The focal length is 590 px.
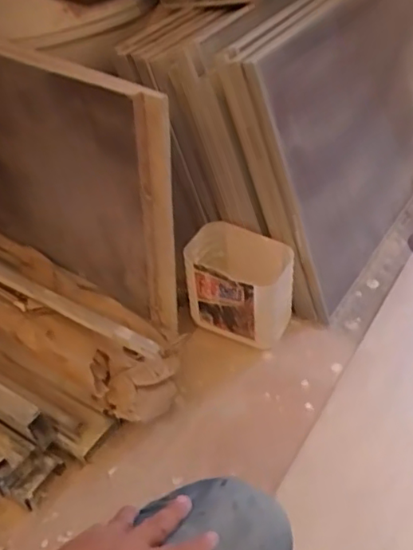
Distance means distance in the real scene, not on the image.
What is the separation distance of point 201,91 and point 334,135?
0.249m

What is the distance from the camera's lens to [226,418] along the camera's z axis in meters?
0.942

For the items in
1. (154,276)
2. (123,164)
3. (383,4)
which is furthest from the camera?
(383,4)

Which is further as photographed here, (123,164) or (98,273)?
(98,273)

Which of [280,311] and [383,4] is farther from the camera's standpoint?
[383,4]

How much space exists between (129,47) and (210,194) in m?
0.290

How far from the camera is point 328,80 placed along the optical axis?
39.03 inches

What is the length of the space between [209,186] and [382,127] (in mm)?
406

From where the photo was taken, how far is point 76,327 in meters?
0.961

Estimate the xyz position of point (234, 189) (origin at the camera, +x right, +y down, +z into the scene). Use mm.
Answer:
(52, -156, 1073)

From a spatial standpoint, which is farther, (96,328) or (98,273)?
(98,273)

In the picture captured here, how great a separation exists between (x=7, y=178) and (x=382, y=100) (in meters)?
0.771

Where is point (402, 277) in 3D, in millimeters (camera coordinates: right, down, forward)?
(397, 6, 1175)

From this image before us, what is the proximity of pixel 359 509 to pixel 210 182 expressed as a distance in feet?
1.995

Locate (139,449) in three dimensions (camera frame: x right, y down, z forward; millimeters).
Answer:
(-104, 269, 914)

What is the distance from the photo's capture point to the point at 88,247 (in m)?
1.069

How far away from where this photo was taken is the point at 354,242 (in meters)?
1.157

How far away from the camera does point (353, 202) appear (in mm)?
1139

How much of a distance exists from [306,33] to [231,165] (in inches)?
9.82

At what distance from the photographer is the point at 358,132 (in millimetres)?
1126

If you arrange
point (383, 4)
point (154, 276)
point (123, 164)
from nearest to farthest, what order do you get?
point (123, 164) → point (154, 276) → point (383, 4)

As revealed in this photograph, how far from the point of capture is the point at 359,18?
111.8cm

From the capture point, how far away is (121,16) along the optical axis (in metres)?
1.180
